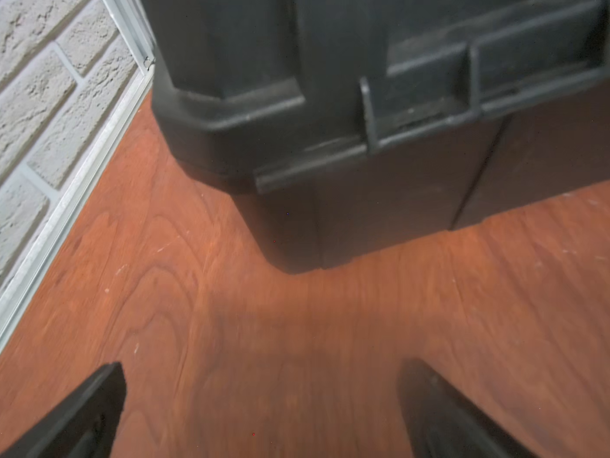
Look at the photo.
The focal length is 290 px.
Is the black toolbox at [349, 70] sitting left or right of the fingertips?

right

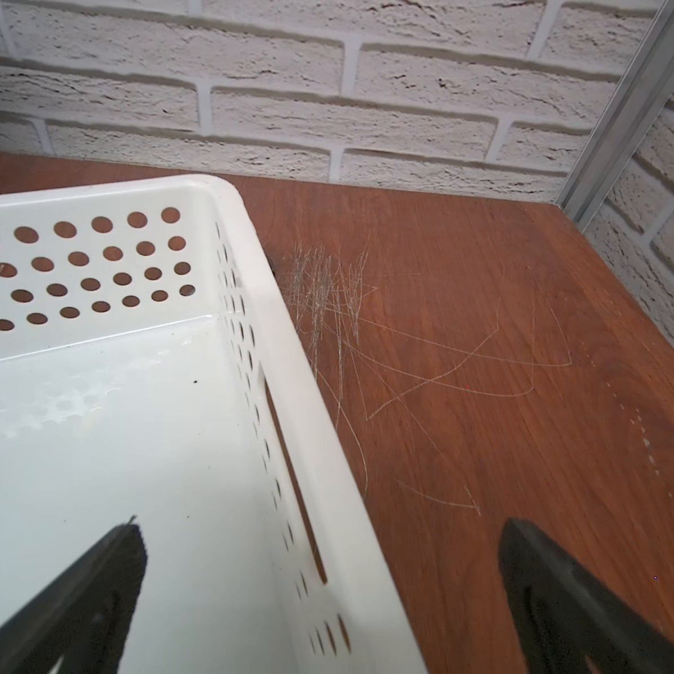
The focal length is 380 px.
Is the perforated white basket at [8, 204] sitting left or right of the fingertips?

left

